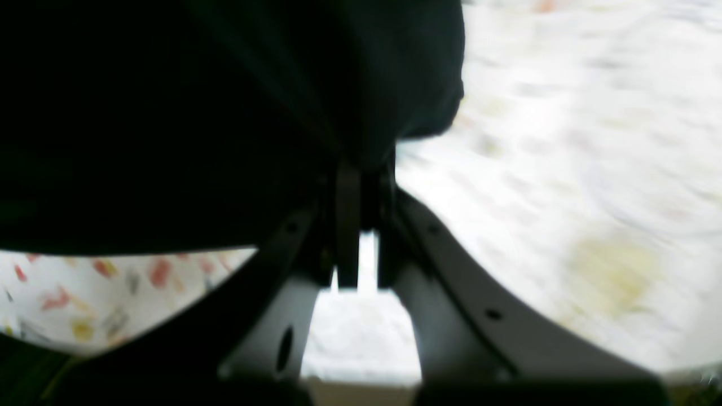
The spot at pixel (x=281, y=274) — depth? 6.7 cm
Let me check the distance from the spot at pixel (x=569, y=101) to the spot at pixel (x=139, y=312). 30.9 cm
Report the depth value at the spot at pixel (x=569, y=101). 18.6 cm
